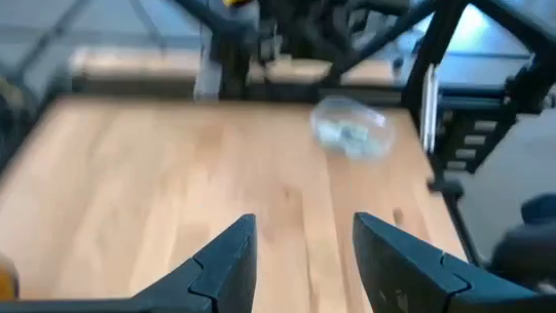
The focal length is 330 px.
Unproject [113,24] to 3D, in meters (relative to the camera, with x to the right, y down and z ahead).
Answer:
(-1.396, -1.124, 2.808)

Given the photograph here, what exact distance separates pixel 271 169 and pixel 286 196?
0.219 feet

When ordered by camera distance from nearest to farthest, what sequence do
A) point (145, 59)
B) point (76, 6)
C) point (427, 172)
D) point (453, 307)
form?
point (453, 307) < point (427, 172) < point (145, 59) < point (76, 6)

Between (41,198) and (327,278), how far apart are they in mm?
482

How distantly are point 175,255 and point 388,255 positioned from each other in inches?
18.11

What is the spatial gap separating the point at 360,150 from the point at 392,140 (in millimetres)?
85

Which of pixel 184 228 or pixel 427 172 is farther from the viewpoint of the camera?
pixel 427 172

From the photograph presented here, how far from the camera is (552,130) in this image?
1797 mm

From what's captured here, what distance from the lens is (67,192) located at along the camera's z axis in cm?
55.5

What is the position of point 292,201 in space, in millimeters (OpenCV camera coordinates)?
(24, 77, 564)

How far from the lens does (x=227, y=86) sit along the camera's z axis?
66.6cm

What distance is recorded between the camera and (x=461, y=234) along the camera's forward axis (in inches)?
21.05

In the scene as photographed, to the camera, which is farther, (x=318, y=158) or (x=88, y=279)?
(x=318, y=158)

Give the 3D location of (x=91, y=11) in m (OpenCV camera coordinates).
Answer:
(-1.665, -1.296, 2.956)

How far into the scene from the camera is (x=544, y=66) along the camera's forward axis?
678 millimetres

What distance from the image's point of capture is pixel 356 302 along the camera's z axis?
44.9cm

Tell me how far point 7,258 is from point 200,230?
0.279 m

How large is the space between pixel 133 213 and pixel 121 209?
0.071ft

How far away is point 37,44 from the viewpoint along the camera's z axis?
2558 mm

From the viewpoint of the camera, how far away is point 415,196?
584mm

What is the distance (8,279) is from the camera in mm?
356

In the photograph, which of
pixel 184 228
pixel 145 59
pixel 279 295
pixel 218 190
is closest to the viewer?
pixel 279 295

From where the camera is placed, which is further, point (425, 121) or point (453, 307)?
point (425, 121)
